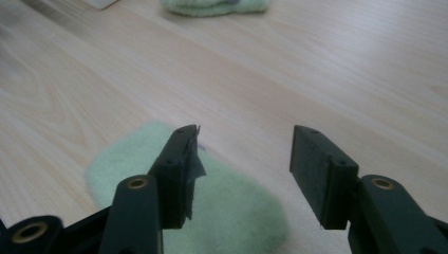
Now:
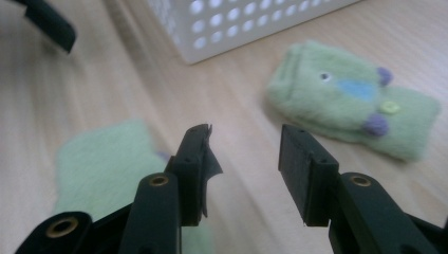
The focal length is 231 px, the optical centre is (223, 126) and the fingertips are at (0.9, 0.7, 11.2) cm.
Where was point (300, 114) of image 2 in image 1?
[182, 3]
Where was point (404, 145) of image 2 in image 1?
[253, 4]
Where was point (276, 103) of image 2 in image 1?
[167, 4]
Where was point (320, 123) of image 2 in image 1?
[199, 5]
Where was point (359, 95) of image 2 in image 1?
out of view
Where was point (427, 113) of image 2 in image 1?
out of view
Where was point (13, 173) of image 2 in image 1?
out of view
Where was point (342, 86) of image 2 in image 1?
out of view
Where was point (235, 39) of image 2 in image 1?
out of view
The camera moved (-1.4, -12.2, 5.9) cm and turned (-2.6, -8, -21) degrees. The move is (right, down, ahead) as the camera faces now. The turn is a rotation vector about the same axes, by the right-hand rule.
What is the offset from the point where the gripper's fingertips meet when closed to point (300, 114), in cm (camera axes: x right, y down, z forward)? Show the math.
Same point in image 1: (182, 3)
Lens distortion: small
Corrected for the turn = (182, 3) rotated by (2.6, 8, 21) degrees = (263, -11)
Parallax in y = -11 - 114 = -125 px
Pixels from centre = -11 - 126 = -137 px
Depth = (focal length * move down - pixels from centre * move ahead) / parallax = (231 * (-12.2) - (-137) * 5.9) / (-125) = (-2818.2 - (-808.3)) / (-125) = -2009.9 / (-125) = 16.1 cm
Right of the camera = (x - centre x) * depth / focal length = (300 - 223) * 16.1 / 231 = 5.4 cm
Down from the camera = (y - centre y) * depth / focal length = (114 - 126) * 16.1 / 231 = -0.8 cm
From the fingertips = (right, down, depth) - fingertips = (5.4, -0.8, 16.1) - (0.9, 0.7, 11.2) = (4.5, -1.5, 4.9) cm
Between the fingers? no
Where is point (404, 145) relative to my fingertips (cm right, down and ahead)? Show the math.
Same point in image 1: (253, 4)
Lens distortion: small
Corrected for the turn = (253, 4) rotated by (2.6, 8, 21) degrees = (334, 11)
Parallax in y = 11 - 145 = -134 px
Pixels from centre = 11 - 126 = -115 px
Depth = (focal length * move down - pixels from centre * move ahead) / parallax = (231 * (-12.2) - (-115) * 5.9) / (-134) = (-2818.2 - (-678.5)) / (-134) = -2139.7 / (-134) = 16.0 cm
Right of the camera ~ 12.7 cm
Down from the camera ~ 1.3 cm
From the fingertips = (right, down, depth) - fingertips = (12.7, 1.3, 16.0) - (0.9, 0.7, 11.2) = (11.8, 0.6, 4.8) cm
Between the fingers? no
